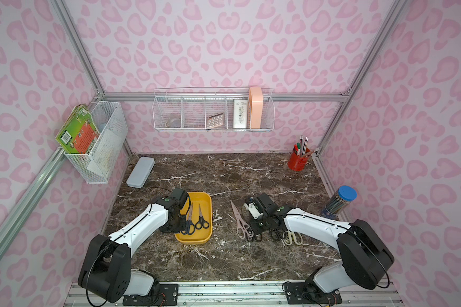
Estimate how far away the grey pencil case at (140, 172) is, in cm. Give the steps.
Physical size ≈ 21.2 cm
Edge pixels: (132, 187), (149, 156)
Apparent size = √((149 - 132)² + (187 - 156)²) = 35 px
Focal length ≈ 200 px
Distance = focal length × physical size / apparent size = 200 × 21.2 / 35 = 121.1 cm
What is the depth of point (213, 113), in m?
1.03
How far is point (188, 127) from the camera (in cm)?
112.5
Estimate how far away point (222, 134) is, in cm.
117.7
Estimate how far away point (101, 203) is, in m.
0.99
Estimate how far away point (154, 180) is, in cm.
110.7
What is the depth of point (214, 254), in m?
0.85
